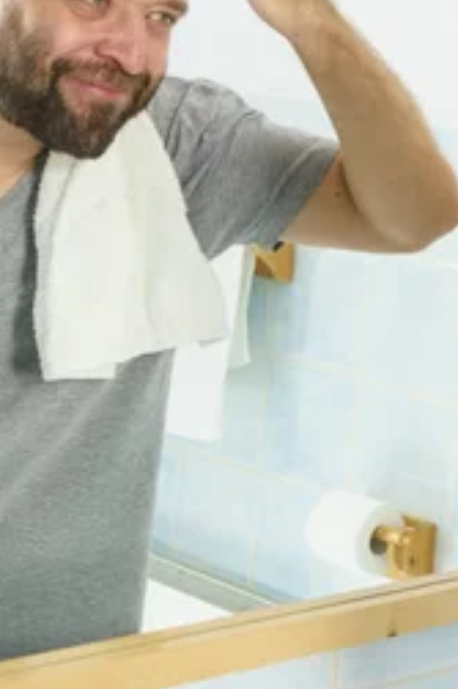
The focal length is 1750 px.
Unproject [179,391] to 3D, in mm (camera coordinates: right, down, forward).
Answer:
(-37, 35, 1319)

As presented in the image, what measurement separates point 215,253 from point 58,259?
148 millimetres

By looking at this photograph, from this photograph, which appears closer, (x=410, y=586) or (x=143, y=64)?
(x=143, y=64)

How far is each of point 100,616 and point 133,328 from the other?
22cm

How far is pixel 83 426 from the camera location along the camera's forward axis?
127 centimetres

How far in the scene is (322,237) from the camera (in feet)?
4.54

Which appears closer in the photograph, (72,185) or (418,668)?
(72,185)

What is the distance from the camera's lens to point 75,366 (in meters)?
1.25

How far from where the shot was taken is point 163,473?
1.31 m

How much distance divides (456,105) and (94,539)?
48 centimetres

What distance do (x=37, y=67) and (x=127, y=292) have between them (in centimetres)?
18

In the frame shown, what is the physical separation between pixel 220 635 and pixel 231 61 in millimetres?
435

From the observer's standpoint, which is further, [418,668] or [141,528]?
[418,668]

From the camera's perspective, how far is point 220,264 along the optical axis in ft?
4.37

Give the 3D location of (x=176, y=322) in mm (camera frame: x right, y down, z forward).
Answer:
(-39, -16, 1313)

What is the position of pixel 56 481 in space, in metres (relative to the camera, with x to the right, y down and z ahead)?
(-0.12, 0.10, 1.26)

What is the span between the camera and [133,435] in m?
1.29

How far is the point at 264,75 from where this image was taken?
132cm

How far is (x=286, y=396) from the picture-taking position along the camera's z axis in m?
1.38

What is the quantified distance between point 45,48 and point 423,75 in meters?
0.37

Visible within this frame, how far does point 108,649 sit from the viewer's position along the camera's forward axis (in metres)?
1.30
